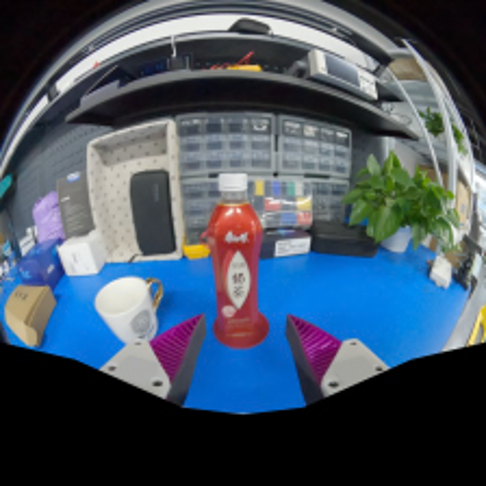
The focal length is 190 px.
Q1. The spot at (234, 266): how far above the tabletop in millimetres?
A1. 119 mm

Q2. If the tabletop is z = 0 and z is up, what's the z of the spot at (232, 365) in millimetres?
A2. 0 mm

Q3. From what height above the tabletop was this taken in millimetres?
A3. 240 mm

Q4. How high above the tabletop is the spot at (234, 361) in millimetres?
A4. 0 mm

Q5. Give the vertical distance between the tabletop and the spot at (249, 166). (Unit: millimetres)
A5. 220 mm

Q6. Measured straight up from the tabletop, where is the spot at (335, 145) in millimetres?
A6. 310 mm

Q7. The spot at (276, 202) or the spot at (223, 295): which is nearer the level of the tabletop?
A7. the spot at (223, 295)

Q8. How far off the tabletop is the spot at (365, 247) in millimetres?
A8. 33 mm

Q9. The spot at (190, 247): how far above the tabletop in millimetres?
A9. 33 mm

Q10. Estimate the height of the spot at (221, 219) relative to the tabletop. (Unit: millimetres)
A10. 175 mm

